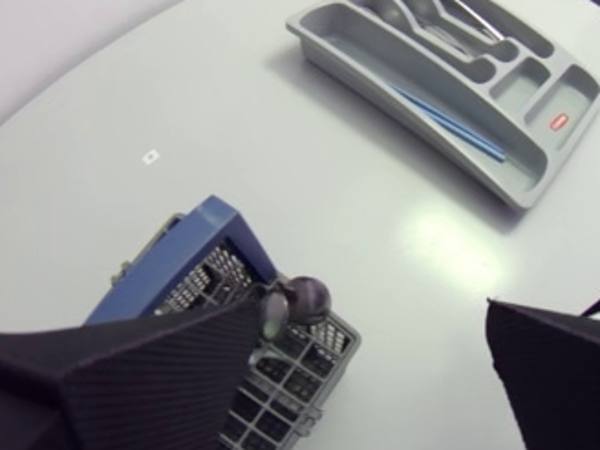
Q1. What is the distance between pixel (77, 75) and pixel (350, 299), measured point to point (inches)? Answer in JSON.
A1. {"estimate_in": 19.9}

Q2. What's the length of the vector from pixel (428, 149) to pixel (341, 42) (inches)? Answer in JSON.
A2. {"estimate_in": 8.0}

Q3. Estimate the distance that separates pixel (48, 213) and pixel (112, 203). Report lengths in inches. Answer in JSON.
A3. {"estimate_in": 3.6}

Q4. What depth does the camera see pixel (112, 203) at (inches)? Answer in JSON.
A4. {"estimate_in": 16.7}

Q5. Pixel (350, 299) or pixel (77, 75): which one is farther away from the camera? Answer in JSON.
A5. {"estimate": "pixel (77, 75)"}

